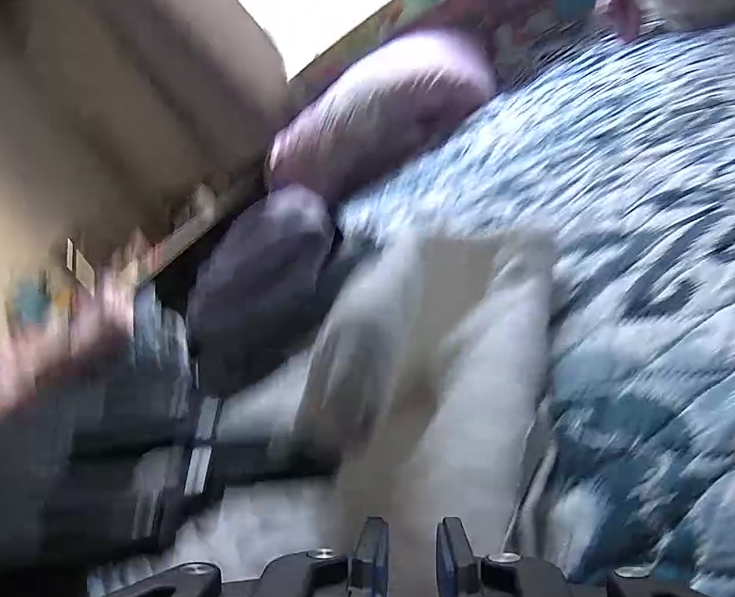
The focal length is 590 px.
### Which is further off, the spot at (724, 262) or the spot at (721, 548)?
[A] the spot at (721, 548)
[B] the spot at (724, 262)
B

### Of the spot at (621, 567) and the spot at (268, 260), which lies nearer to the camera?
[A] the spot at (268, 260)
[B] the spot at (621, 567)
B

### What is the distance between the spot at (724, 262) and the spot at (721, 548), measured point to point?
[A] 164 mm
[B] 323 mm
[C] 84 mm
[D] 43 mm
A

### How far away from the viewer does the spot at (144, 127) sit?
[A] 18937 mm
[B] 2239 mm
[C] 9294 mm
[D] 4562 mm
B

